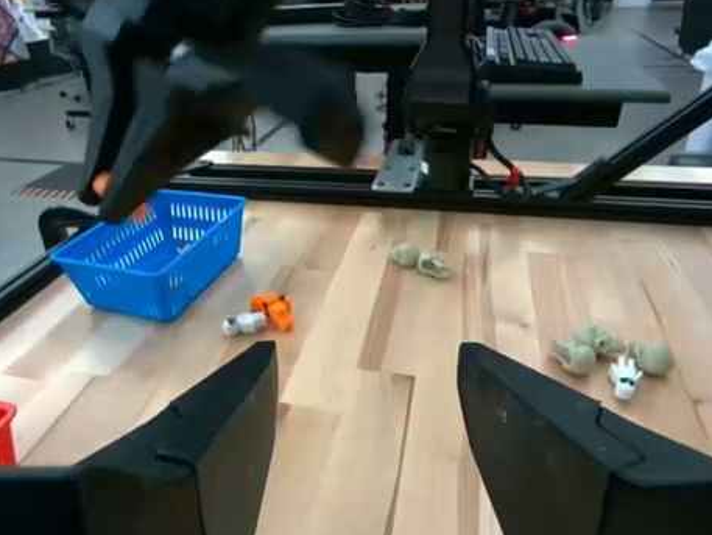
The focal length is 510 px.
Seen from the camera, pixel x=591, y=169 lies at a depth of 54.5 cm.
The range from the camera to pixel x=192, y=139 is 23.2 cm.
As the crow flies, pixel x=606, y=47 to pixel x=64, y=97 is 523.2 cm.
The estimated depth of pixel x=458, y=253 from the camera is 50.7 cm.
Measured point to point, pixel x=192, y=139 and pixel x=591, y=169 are 45.1 cm apart.
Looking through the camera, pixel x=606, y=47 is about 109.0 cm away.
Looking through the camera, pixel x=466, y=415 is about 10.2 cm away.
